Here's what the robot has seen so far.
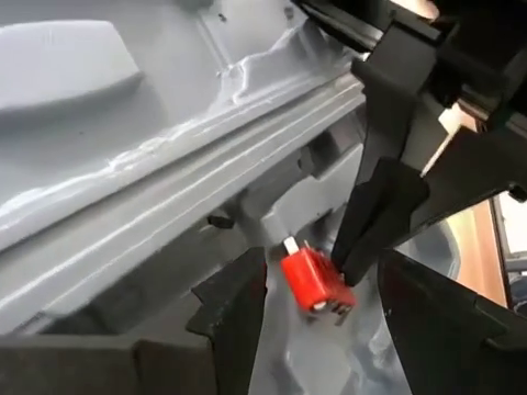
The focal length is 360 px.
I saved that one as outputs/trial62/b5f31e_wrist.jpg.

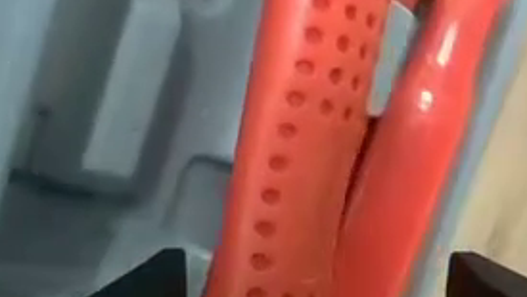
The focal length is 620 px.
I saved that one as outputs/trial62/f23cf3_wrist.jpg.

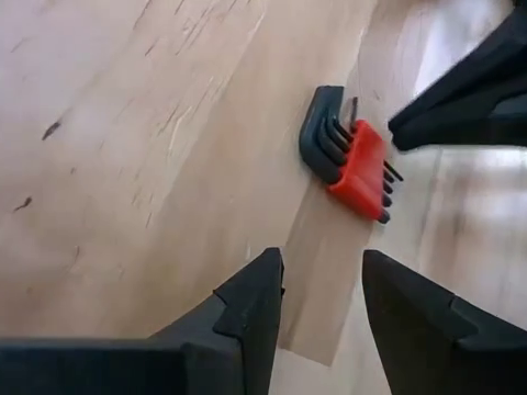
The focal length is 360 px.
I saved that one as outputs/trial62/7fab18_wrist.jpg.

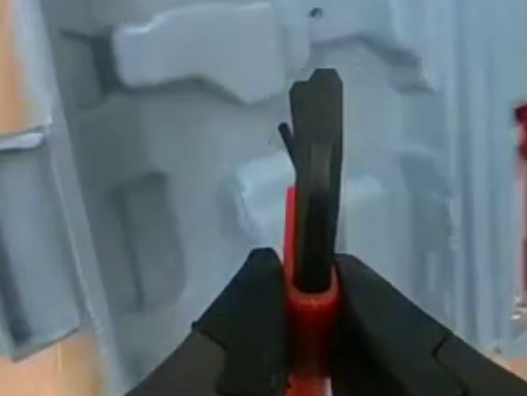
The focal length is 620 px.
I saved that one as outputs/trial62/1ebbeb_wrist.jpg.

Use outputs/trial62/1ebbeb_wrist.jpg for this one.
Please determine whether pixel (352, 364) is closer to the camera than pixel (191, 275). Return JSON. {"value": true}
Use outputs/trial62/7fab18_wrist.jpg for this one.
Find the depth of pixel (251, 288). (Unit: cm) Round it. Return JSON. {"value_cm": 8}
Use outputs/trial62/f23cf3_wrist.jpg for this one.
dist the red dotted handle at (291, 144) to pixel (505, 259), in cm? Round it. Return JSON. {"value_cm": 18}
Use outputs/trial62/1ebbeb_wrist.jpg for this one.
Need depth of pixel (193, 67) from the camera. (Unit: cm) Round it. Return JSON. {"value_cm": 14}
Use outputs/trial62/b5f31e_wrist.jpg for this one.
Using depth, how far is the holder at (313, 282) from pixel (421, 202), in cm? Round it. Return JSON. {"value_cm": 5}
